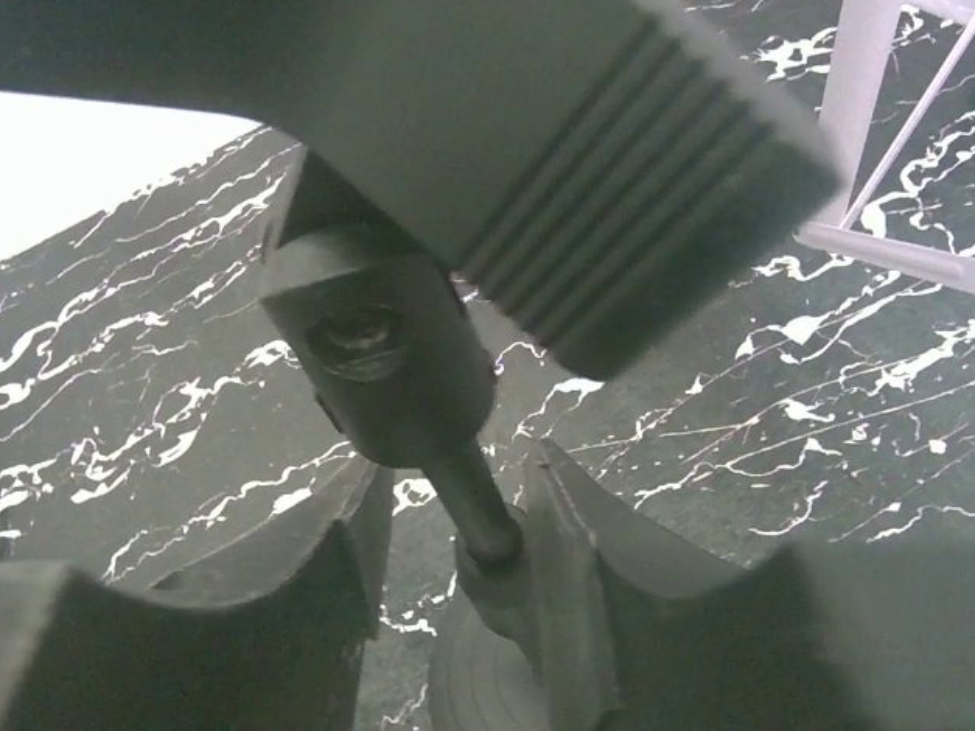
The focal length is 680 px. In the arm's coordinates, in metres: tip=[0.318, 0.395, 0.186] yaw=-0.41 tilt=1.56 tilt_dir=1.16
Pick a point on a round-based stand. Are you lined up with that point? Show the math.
Round-based stand: pixel (487, 696)
Spot straight below the gripper: (548, 660)
Gap right in the picture: about -0.026 m
Gap up in the picture: about -0.011 m
Picture right, in the arm's axes = (cos(yaw), sin(yaw)) = (cos(-0.41), sin(-0.41)) = (0.917, -0.399)
Picture up, in the arm's axes = (-sin(yaw), cos(yaw)) = (0.399, 0.917)
Move = gap right * picture right + gap up * picture up = -0.026 * (0.917, -0.399) + (-0.011) * (0.399, 0.917) = (-0.028, 0.000) m
Goal = tip + move = (0.318, 0.395) + (-0.028, 0.000) = (0.290, 0.395) m
Distance to move = sqrt((-0.028)^2 + 0.000^2) = 0.028 m
Lined up (within 0.02 m)? 0.028 >= 0.02, so no
